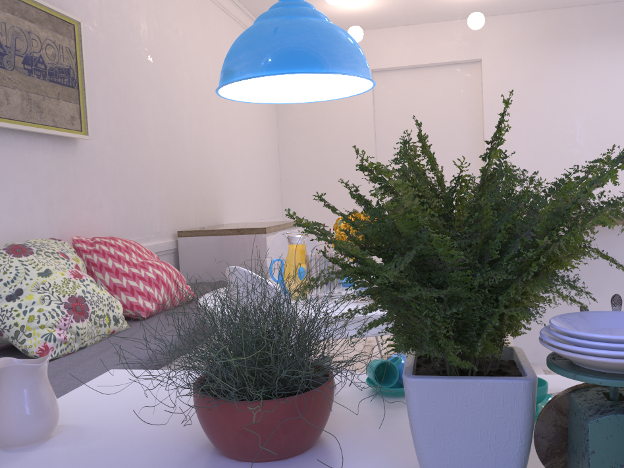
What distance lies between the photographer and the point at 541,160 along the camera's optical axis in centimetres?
640

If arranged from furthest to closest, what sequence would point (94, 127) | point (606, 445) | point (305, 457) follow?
point (94, 127) > point (305, 457) > point (606, 445)

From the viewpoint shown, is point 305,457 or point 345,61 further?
point 345,61

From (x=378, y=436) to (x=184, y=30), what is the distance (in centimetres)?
413

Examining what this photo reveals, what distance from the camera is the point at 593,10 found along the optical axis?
6186 mm

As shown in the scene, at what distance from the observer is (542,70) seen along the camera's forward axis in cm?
634

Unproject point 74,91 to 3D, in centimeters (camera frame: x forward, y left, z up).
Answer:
(298, 121, 73)

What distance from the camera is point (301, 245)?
2272mm

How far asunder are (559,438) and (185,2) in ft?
14.8

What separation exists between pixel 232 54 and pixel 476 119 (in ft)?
17.2

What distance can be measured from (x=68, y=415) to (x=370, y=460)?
0.63 meters

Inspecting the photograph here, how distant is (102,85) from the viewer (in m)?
3.35

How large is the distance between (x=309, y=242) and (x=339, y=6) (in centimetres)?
334

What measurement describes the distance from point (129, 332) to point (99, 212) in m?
0.98

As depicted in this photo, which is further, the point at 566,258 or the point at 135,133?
the point at 135,133

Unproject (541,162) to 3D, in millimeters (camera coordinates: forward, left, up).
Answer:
(6406, -2524, 783)

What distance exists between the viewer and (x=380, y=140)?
22.6 feet

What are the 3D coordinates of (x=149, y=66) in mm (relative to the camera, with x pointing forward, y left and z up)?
(3904, 1092, 1125)

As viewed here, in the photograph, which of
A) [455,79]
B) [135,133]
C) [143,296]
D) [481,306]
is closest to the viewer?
[481,306]

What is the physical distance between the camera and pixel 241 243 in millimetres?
4041

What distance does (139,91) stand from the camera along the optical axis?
12.4 ft

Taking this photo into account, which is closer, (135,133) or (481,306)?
(481,306)

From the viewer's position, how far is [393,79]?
6.81m
